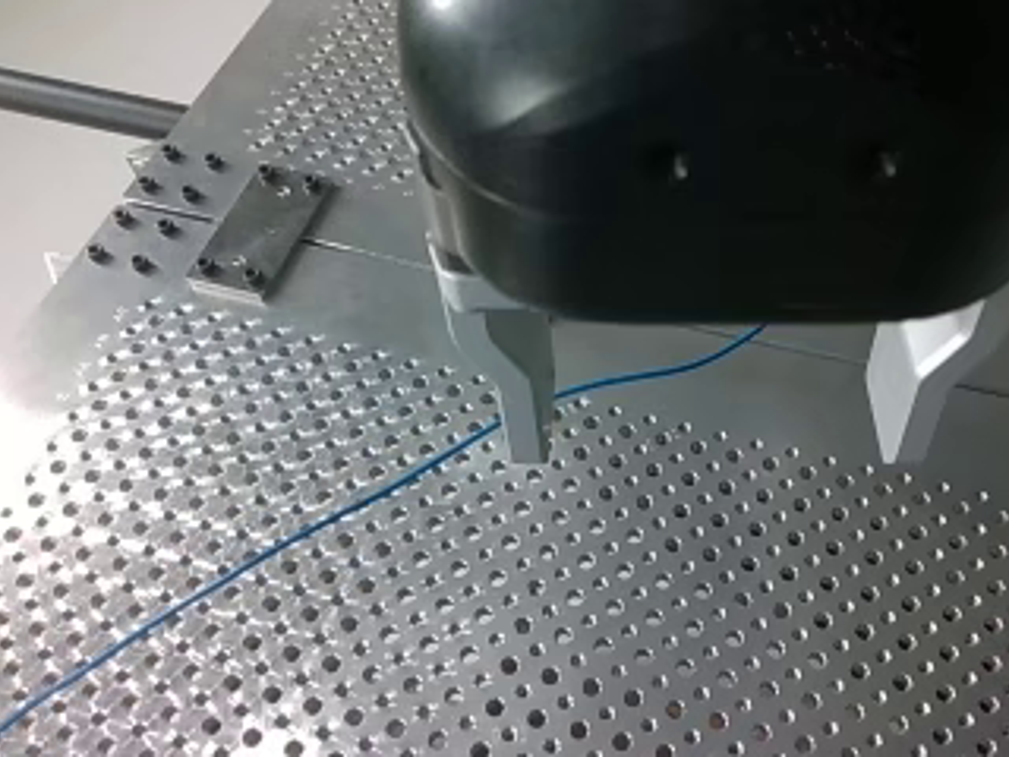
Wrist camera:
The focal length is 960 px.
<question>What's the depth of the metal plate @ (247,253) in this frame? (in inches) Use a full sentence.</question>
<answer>Measured from the camera, the metal plate @ (247,253) is 22.6 inches away.</answer>
